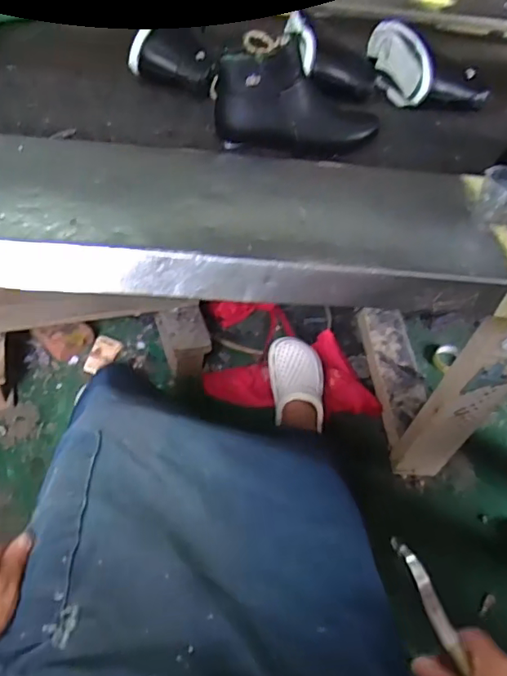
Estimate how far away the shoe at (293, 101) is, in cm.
80.9
